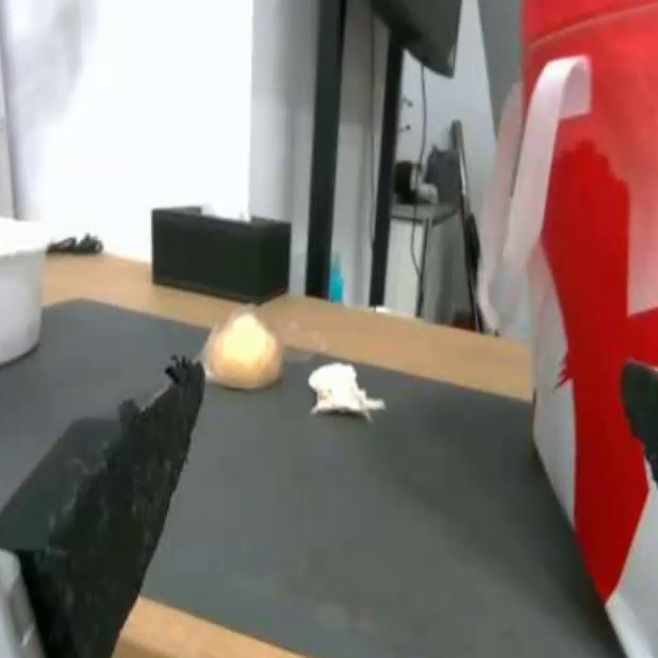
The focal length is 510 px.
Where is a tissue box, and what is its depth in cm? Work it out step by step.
Location: (229, 259)
Edge pixels: (153, 243), (288, 266)
Size in pixels = √((288 - 153)² + (266 - 243)²) = 137 px
Real size ≈ 22.4 cm
Distance from the camera = focal length × real size / size in pixels = 510 × 22.4 / 137 = 83.4 cm
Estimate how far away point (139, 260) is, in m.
1.004
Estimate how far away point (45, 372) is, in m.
0.526
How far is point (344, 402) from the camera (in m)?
0.533
